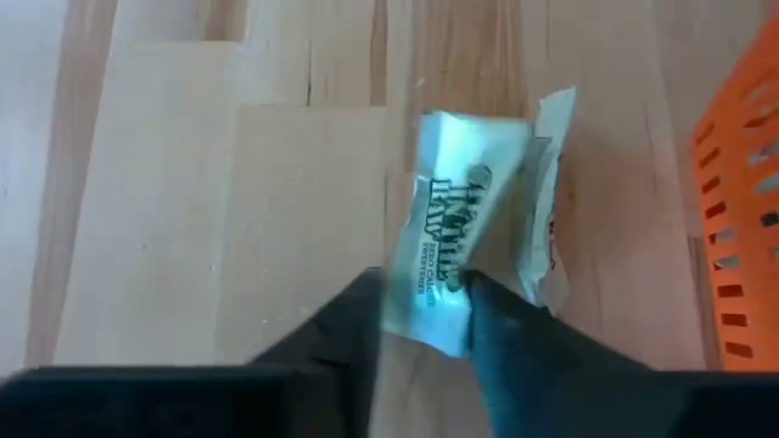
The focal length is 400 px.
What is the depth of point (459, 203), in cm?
11.0
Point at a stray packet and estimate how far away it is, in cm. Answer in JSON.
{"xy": [471, 147], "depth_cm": 11.2}
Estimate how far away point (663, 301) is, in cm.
10.9
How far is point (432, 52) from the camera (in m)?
0.12
